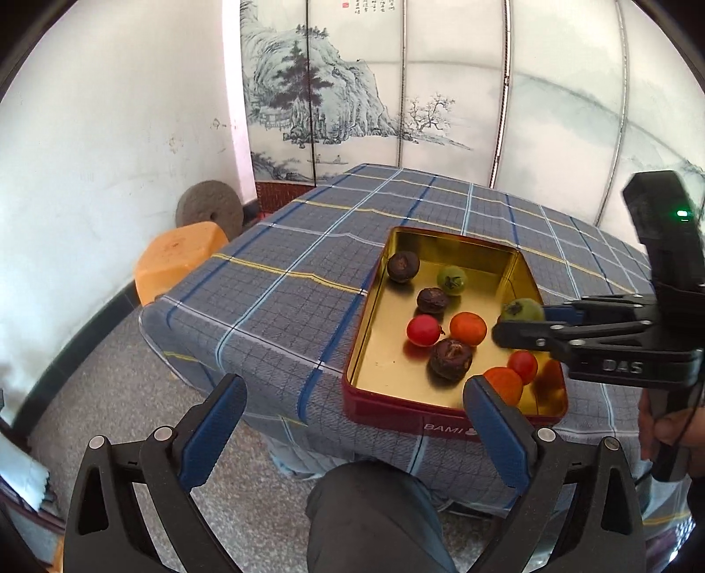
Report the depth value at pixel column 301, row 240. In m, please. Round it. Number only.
0.41
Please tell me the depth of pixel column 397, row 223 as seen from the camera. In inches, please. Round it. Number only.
18
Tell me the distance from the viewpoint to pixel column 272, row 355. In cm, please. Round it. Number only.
24
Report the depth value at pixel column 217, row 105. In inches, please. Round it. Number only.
47
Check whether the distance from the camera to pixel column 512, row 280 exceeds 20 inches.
No.
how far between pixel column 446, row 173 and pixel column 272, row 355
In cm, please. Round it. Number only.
110
